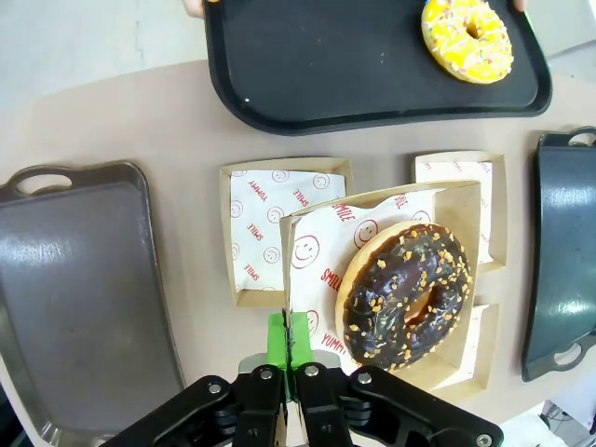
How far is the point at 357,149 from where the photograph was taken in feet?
1.196

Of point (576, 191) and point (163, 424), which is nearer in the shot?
point (163, 424)

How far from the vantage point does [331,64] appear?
253mm

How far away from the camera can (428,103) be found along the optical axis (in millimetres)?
268

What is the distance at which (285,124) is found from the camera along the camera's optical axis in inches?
10.25

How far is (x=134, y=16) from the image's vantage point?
0.994 m

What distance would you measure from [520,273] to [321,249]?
40.9cm

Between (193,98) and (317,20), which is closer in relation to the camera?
(317,20)

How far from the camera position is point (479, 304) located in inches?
16.22

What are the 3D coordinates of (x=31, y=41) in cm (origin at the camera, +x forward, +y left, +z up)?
(93.2, 108.4, 78.3)

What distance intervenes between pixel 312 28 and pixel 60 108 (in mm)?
299

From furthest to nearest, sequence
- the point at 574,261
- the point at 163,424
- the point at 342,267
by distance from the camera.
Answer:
the point at 574,261
the point at 342,267
the point at 163,424

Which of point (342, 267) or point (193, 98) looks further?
point (193, 98)

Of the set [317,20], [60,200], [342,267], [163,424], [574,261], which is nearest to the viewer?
[163,424]

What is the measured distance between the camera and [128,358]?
35.9 cm

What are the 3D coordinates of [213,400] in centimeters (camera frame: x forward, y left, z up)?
(8.9, 2.3, -5.0)

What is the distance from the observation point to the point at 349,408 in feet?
0.317

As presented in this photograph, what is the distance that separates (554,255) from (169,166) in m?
0.536

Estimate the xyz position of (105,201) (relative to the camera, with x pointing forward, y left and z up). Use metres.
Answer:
(0.332, 0.205, 0.031)

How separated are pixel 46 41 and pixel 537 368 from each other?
179.8cm

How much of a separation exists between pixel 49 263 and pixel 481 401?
0.656m

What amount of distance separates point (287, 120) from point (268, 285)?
0.607 ft

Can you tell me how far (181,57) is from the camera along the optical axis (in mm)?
1040
